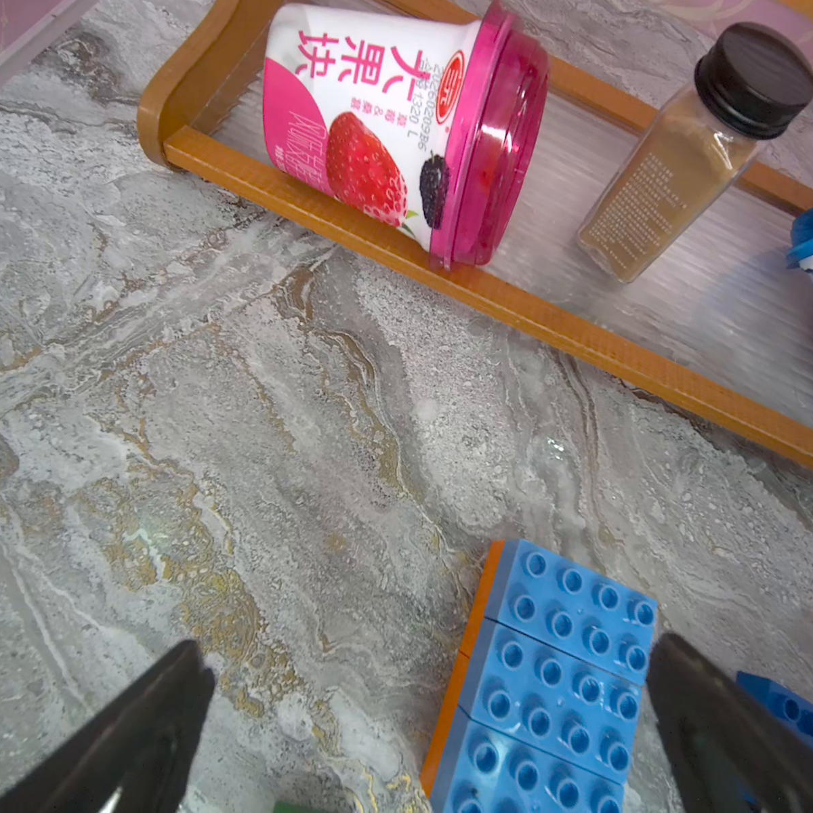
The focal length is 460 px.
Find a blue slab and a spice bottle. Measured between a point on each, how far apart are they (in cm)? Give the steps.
Blue slab: at (551, 597), depth: about 18.1 cm
Spice bottle: at (749, 91), depth: about 16.8 cm
Difference across the image: about 19.3 cm
Depth difference = 18.1 - 16.8 = 1.3 cm
Total distance = sqrt(difference across the image^2 + depth difference^2) = sqrt(19.3^2 + 1.3^2) = 19.3 cm
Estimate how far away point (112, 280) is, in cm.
22.4
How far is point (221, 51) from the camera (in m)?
0.237
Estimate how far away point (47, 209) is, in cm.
22.9
